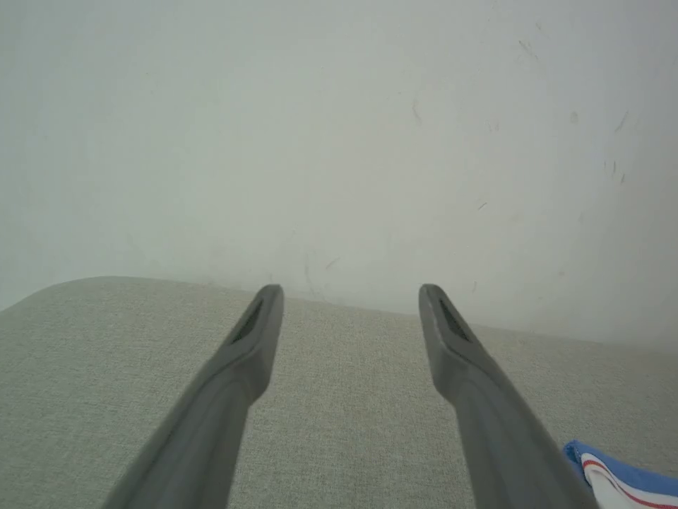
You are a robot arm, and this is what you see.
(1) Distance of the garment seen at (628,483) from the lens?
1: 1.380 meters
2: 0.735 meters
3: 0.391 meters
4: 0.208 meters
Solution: 4
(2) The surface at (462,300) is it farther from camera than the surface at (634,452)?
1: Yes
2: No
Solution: 1
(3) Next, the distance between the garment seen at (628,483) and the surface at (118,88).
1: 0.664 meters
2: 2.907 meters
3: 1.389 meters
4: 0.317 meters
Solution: 1
